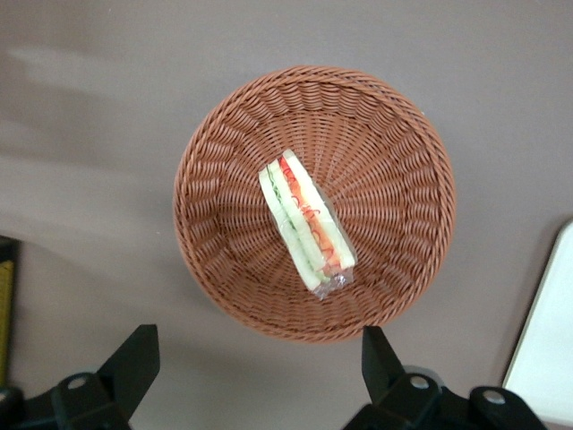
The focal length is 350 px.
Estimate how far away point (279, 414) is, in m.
0.473
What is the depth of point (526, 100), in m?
0.384
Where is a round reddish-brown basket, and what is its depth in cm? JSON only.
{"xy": [215, 178], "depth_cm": 39.4}
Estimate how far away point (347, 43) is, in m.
0.379
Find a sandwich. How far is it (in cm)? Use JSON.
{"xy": [304, 224], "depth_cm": 31.4}
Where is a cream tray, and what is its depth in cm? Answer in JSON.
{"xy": [551, 340], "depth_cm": 43.6}
